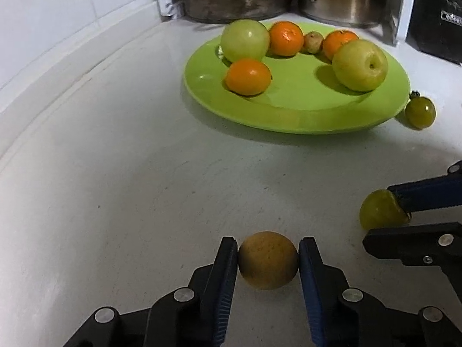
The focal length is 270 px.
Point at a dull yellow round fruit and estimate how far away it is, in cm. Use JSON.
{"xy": [269, 261], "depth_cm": 11.0}
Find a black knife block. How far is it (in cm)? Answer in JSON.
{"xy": [441, 28], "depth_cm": 28.5}
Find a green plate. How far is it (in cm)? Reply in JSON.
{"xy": [305, 99], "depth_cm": 22.5}
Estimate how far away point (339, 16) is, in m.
0.356
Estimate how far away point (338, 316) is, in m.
0.072
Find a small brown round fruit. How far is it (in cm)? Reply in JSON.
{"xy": [313, 38], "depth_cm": 26.6}
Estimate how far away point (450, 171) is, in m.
0.127
